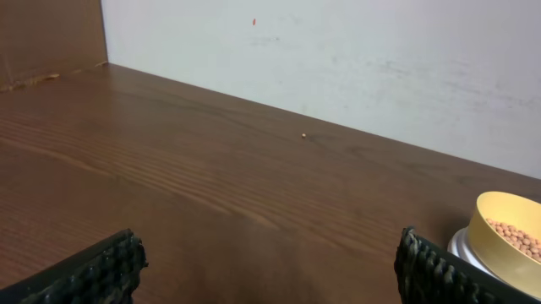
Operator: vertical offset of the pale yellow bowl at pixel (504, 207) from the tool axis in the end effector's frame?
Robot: 0.121 meters down.
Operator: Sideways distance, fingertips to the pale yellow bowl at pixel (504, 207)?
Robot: 0.265 meters right.
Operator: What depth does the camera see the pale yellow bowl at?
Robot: 0.312 meters.
